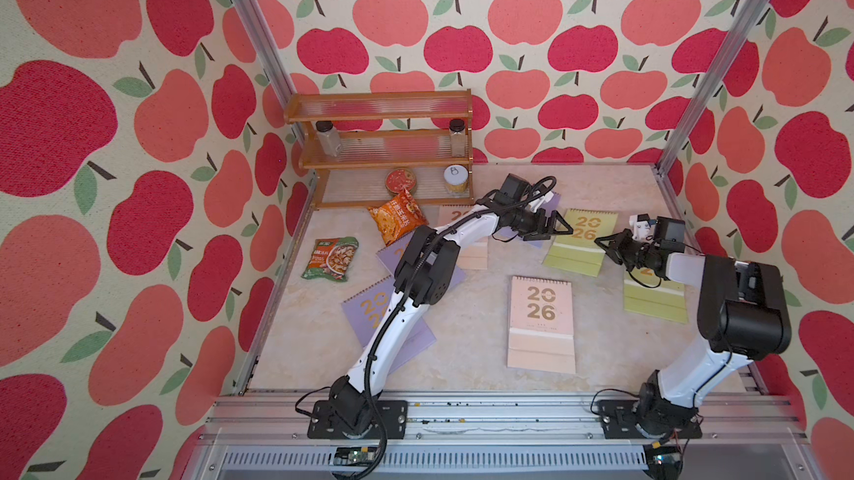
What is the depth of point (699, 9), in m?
0.88
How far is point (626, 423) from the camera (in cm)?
74.5
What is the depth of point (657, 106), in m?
1.10
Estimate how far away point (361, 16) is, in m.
0.90
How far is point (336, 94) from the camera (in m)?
1.06
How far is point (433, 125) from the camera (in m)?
1.16
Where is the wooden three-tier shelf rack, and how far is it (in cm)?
(361, 149), 116.9 cm
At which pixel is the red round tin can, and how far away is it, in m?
(398, 179), 1.135 m
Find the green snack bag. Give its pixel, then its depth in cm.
(333, 258), 98.0 cm
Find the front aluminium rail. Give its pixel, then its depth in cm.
(756, 445), 75.7 cm
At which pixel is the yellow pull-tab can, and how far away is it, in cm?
(455, 176), 111.7 cm
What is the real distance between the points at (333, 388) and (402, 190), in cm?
55.5
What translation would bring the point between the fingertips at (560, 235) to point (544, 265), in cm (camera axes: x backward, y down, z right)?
-1.5, 8.4, -4.0
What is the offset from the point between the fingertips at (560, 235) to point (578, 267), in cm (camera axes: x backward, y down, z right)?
0.7, 8.4, 4.7
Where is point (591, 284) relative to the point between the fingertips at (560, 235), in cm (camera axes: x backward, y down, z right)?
2.3, 12.8, 7.6
